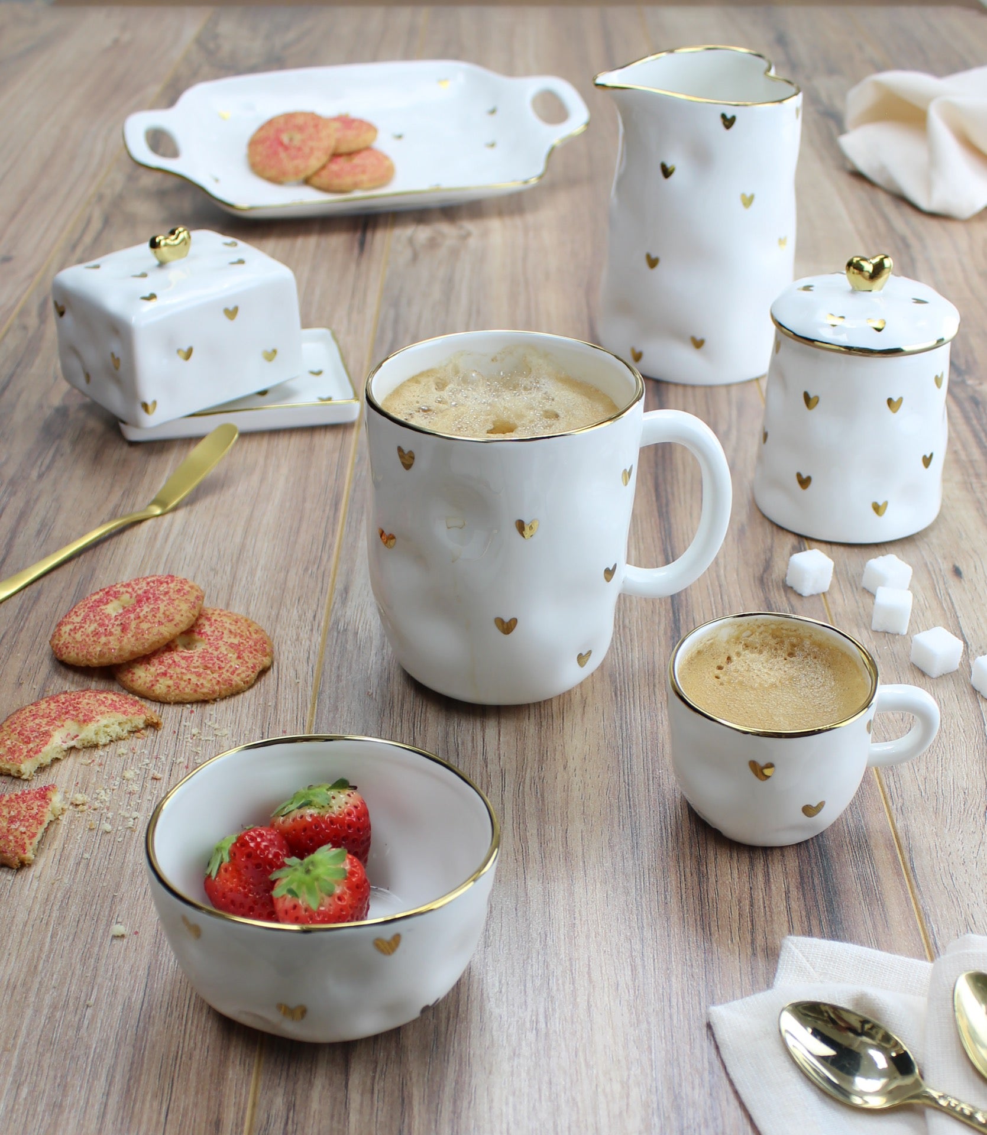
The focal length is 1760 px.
What depth does the camera see the white sugar jar at?
(A) 71.5 centimetres
(B) 35.8 centimetres
Answer: (A) 71.5 centimetres
From this vantage point, how far off is pixel column 203, row 837?
(A) 82.3 centimetres
(B) 55.5 centimetres
(C) 37.5 centimetres
(D) 25.3 centimetres
Answer: (B) 55.5 centimetres
How far is the white snack bowl at column 330, row 957 from me, looking through this camera?
(A) 50.9 centimetres
(B) 103.9 centimetres
Answer: (A) 50.9 centimetres
What is the distance between the camera and the white ceramic pitcher?
(A) 81.8 centimetres
(B) 45.2 centimetres
Answer: (A) 81.8 centimetres
Which one's nearer, the white ceramic serving tray at column 410, row 122 or the white butter dish at column 176, row 325?
(A) the white ceramic serving tray
(B) the white butter dish
Answer: (B) the white butter dish
Do you think pixel column 149, row 952 or pixel column 65, row 466 is closer to the camera?
(A) pixel column 149, row 952
(B) pixel column 65, row 466
Answer: (A) pixel column 149, row 952
